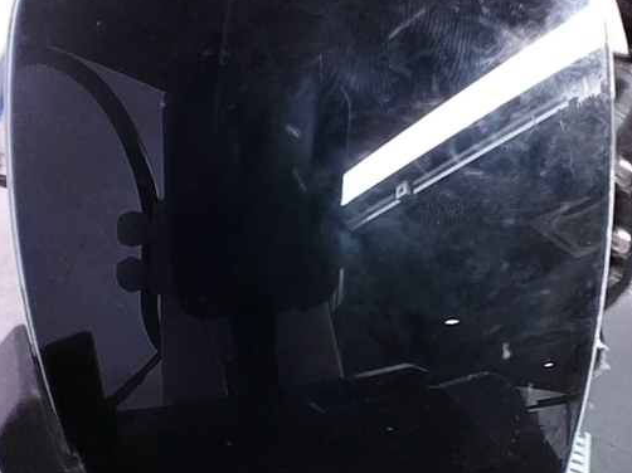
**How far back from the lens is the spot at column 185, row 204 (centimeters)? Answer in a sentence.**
The estimated depth of the spot at column 185, row 204 from the camera is 4.6 cm.

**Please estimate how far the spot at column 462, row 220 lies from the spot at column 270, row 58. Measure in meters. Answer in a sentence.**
The vector from the spot at column 462, row 220 to the spot at column 270, row 58 has a length of 0.028 m.

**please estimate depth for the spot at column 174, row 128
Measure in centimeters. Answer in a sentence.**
In camera coordinates, the spot at column 174, row 128 has a depth of 4.4 cm.

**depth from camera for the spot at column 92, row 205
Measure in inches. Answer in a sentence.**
The spot at column 92, row 205 appears at a camera distance of 1.7 in.

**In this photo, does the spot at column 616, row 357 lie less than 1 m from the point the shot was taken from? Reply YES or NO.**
YES.

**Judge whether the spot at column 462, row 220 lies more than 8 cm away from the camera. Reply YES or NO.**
NO.

